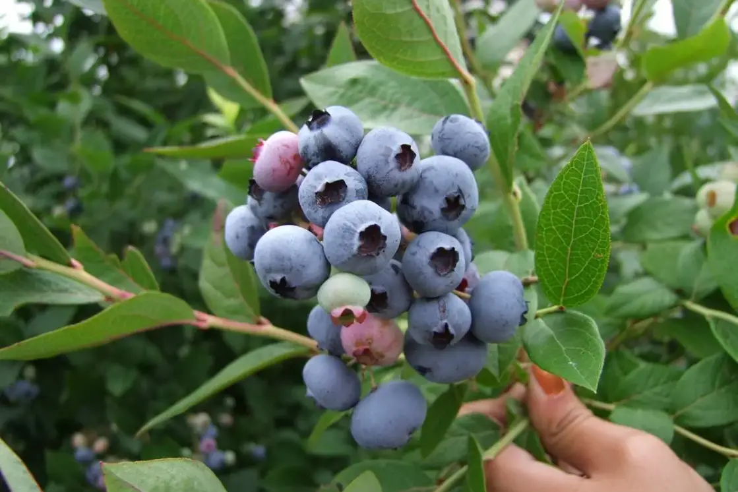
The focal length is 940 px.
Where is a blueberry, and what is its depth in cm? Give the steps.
Position in the image: (446, 359)
Edge pixels: (405, 359), (486, 360)
Apparent span = √((486 - 405)² + (360 - 359)²) = 81 px
Actual span ≈ 1.7 cm
Distance from the camera = focal length × actual span / apparent span = 940 × 1.7 / 81 = 19.7 cm
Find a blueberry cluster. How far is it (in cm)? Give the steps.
Position in the image: (376, 260)
Edge pixels: (322, 112), (423, 419)
Apparent span = √((423 - 322)² + (419 - 112)²) = 323 px
Actual span ≈ 6.3 cm
Distance from the camera = focal length × actual span / apparent span = 940 × 6.3 / 323 = 18.3 cm
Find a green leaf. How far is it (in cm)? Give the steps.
Position in the image: (228, 378)
Edge pixels: (137, 433), (303, 347)
Apparent span = √((303 - 137)² + (433 - 347)²) = 187 px
Actual span ≈ 4.5 cm
Distance from the camera = focal length × actual span / apparent span = 940 × 4.5 / 187 = 22.6 cm
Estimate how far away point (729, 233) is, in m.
0.224
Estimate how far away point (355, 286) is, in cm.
17.4
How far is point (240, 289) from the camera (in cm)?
23.7
